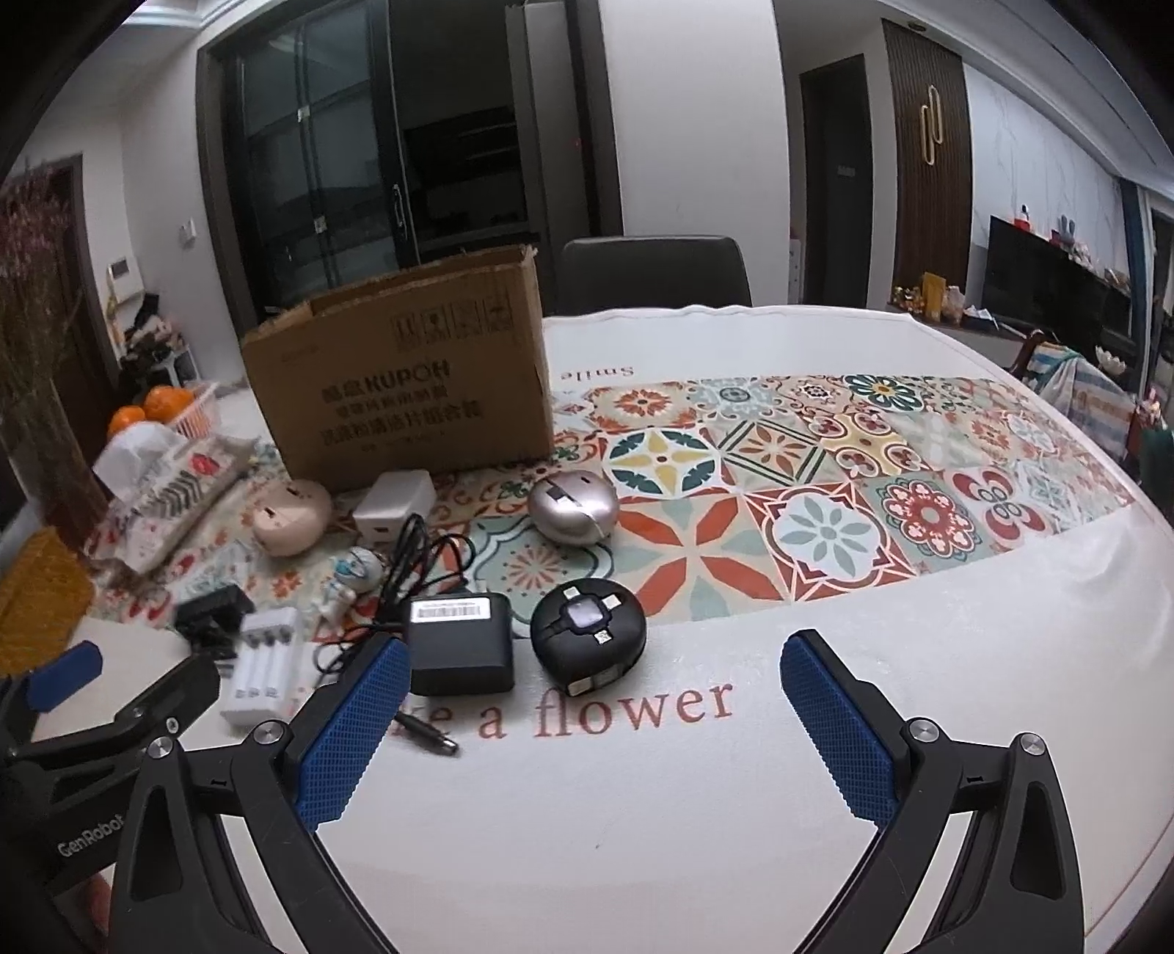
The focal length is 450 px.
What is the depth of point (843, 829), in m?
0.124
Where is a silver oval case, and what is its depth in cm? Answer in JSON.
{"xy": [572, 503], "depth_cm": 25.3}
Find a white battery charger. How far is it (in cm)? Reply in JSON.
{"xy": [260, 663], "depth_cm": 19.8}
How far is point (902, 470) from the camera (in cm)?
29.4
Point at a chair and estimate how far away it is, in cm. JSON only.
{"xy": [652, 271], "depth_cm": 77.9}
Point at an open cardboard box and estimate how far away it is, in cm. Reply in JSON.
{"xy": [404, 374], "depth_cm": 28.1}
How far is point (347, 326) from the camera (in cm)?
25.2
